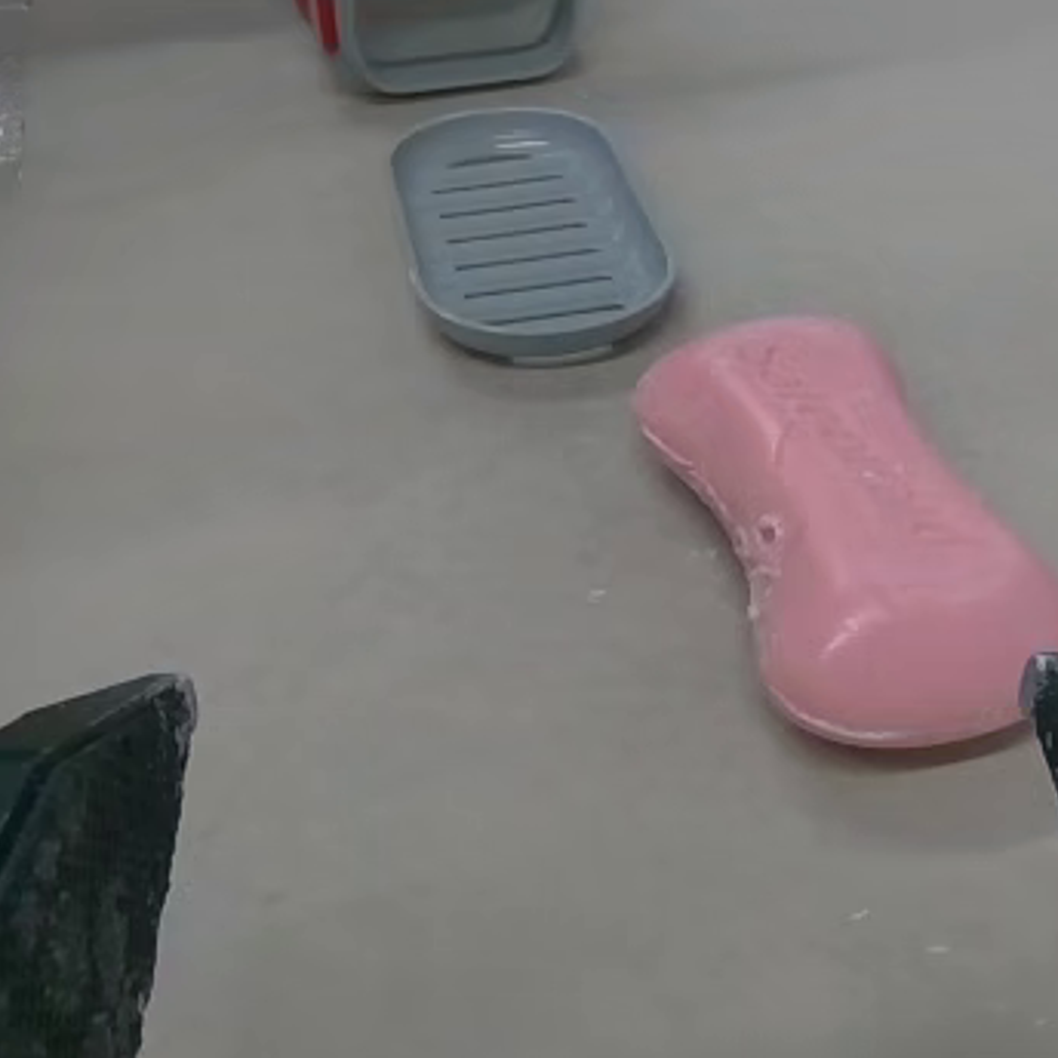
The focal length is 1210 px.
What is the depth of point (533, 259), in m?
0.261
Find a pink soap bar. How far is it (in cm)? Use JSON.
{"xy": [899, 613], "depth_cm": 15.8}
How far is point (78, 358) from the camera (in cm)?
24.7
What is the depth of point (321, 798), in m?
0.169
